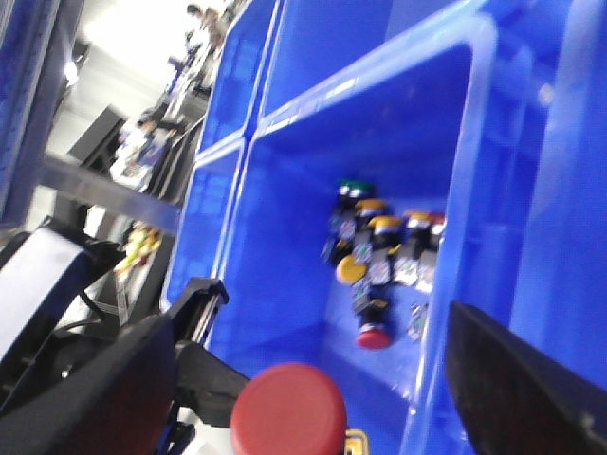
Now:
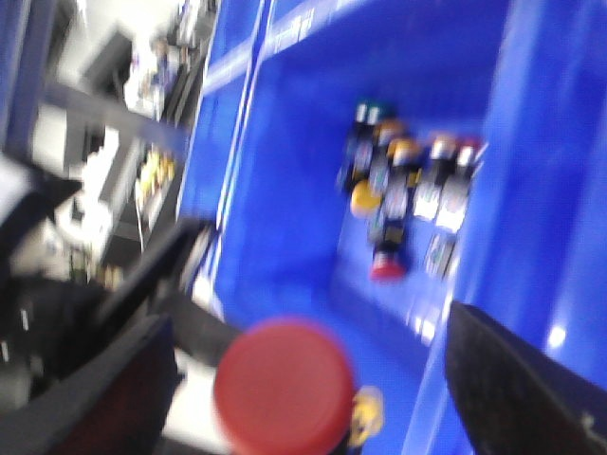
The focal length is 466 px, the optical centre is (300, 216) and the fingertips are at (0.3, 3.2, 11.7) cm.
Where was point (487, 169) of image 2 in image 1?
[450, 236]
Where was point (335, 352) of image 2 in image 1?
[330, 384]
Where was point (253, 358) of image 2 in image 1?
[263, 394]
